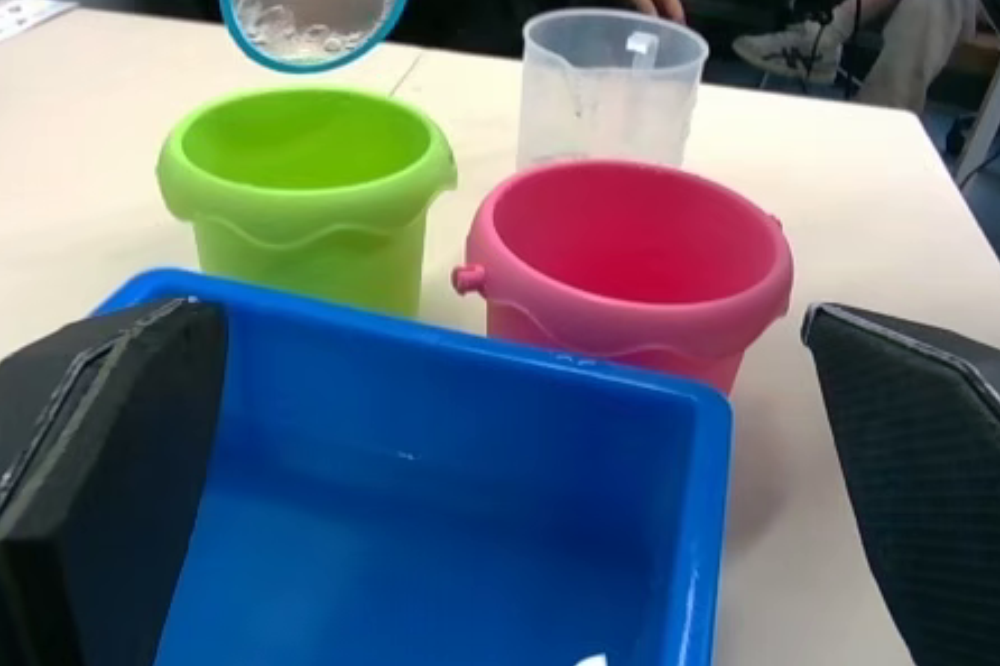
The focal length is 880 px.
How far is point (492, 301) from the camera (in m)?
0.309
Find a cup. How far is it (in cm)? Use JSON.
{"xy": [346, 200], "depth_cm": 32.7}
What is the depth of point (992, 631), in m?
0.066
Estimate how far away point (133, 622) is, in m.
0.070
